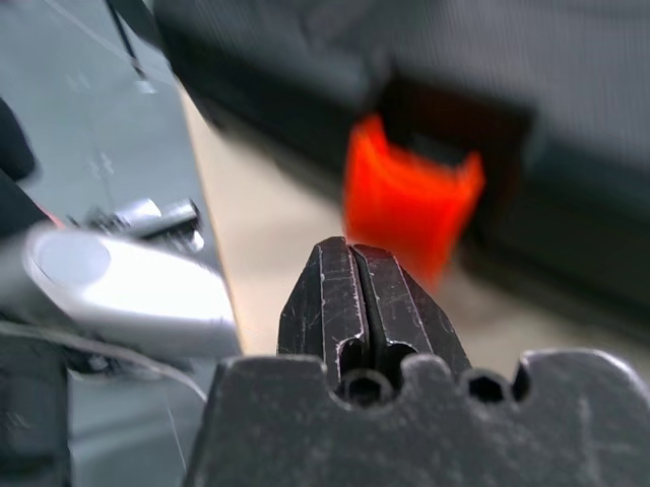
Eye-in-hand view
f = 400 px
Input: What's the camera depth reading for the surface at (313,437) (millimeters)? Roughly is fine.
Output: I'd estimate 43 millimeters.
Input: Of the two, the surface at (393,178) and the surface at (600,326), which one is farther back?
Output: The surface at (600,326) is deeper.
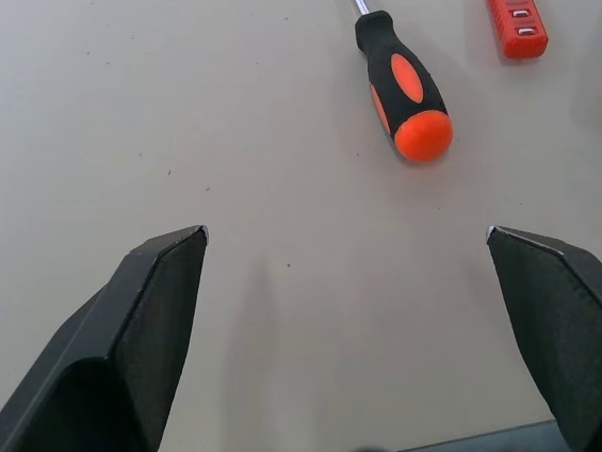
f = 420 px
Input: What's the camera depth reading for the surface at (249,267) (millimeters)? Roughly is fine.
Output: I'd estimate 154 millimeters.
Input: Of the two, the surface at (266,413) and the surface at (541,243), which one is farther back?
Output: The surface at (266,413) is deeper.
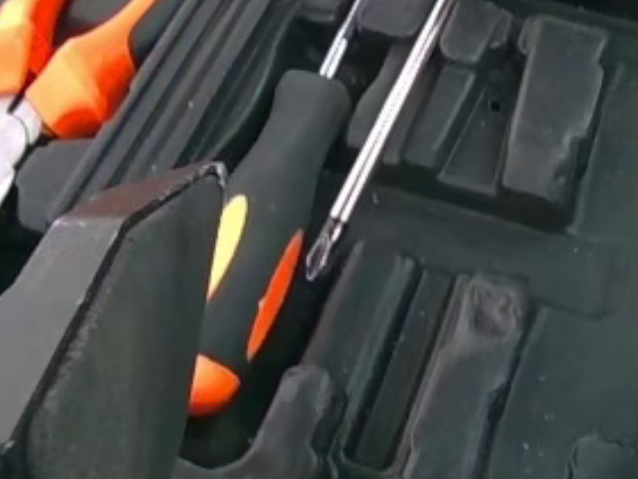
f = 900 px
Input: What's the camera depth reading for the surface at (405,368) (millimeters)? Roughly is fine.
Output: I'd estimate 189 millimeters.
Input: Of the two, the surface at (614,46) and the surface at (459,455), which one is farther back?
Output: The surface at (614,46) is deeper.
